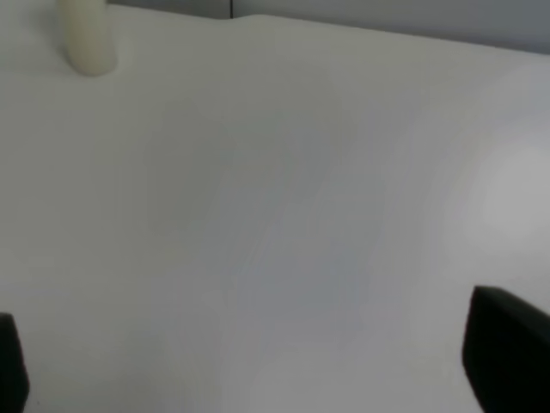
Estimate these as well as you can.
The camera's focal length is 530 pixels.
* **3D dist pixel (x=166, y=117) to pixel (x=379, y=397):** 12.7 in.
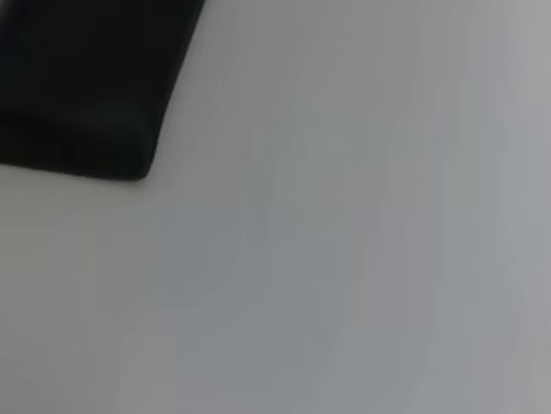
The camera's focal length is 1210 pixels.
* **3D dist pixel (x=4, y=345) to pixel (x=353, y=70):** 6.3 in.
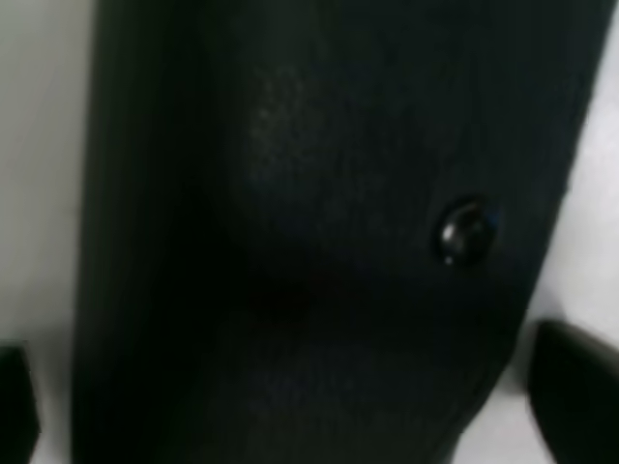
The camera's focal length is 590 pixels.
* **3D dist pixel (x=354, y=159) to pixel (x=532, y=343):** 2.3 in.
